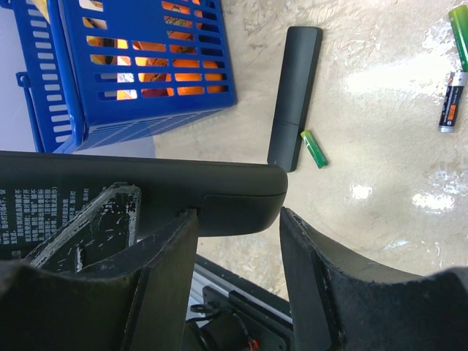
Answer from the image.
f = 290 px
[request] From the camera's view, to reach the green battery at (319, 157), which way must the blue basket at (77, 113) travel horizontally?
[reply] right
[request] So if the arm pushes the gripper 20 centimeters forward, do the fingertips end up past the blue basket at (77, 113) or not?
[reply] yes
